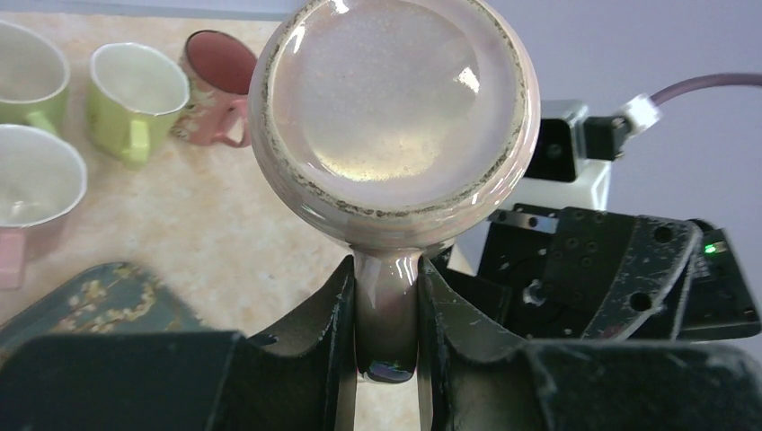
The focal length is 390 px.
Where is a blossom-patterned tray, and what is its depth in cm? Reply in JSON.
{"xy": [115, 300], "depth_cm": 37.9}
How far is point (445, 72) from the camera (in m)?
0.108
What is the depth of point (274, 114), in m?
0.106
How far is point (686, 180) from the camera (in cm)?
56.3
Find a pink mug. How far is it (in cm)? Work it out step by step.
Position in the image: (217, 62)
Edges: (210, 145), (219, 32)
Span in pixels = √((219 - 210)² + (145 - 32)²) = 113 px
True span ≈ 13.6 cm
Distance from the camera = focal length · true span / span in pixels = 390 · 13.6 / 113 = 46.9 cm
